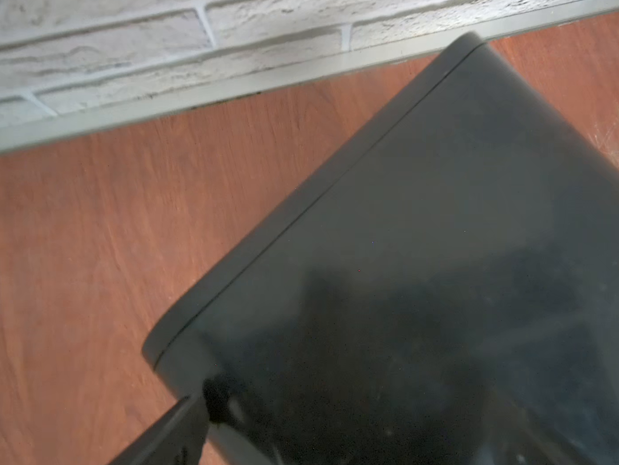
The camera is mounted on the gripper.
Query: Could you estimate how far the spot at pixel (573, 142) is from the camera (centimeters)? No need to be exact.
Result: It's about 11 centimeters away.
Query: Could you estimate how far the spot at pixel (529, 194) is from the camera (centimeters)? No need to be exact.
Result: It's about 11 centimeters away.
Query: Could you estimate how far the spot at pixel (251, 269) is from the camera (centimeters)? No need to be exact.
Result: It's about 11 centimeters away.
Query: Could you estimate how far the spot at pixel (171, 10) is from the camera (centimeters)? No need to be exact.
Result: It's about 27 centimeters away.
